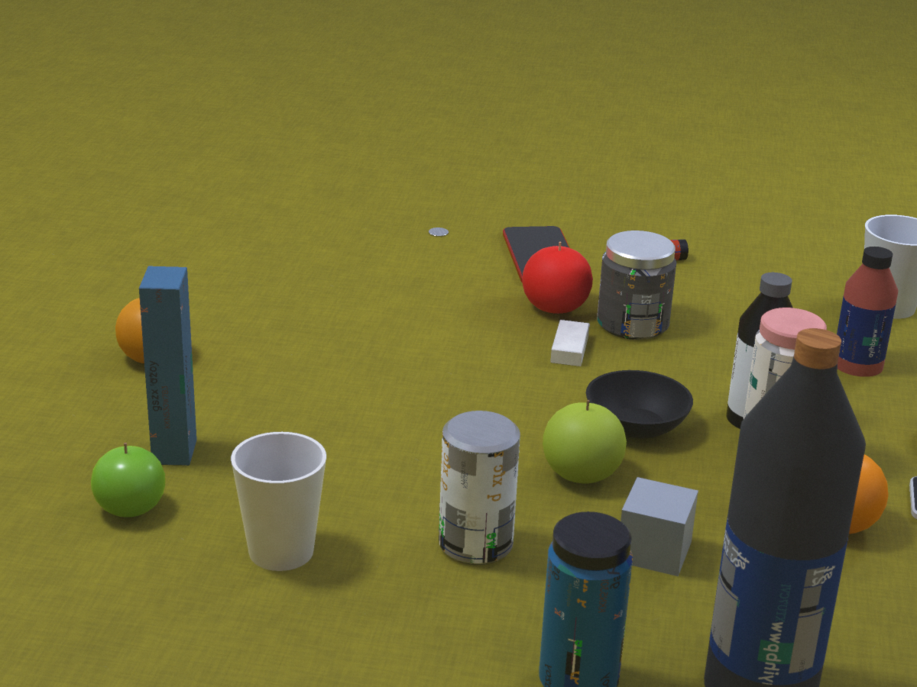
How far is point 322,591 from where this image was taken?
4.153ft

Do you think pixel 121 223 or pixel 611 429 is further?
pixel 121 223

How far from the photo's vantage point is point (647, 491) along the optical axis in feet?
4.32

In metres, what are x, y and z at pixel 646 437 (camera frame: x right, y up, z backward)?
(0.186, -0.094, -1.486)

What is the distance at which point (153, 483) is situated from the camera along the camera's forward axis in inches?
52.31

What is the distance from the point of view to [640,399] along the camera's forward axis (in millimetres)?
1549

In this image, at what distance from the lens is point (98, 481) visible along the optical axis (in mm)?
1322

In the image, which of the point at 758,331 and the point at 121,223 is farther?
the point at 121,223

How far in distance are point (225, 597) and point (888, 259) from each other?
2.577 ft

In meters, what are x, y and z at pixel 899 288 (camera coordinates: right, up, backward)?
(0.510, 0.063, -1.732)

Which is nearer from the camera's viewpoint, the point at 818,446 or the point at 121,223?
the point at 818,446

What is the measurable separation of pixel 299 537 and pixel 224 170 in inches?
36.61

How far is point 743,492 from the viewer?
107.2 centimetres

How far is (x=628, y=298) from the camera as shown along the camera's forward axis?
1.66 meters

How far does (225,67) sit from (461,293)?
90.7 centimetres

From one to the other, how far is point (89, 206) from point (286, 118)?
42.1cm

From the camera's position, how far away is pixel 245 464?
1.29 metres

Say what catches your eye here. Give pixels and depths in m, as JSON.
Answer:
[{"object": "jar", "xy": [585, 601], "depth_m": 1.101}, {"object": "cup", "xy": [280, 504], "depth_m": 1.245}]
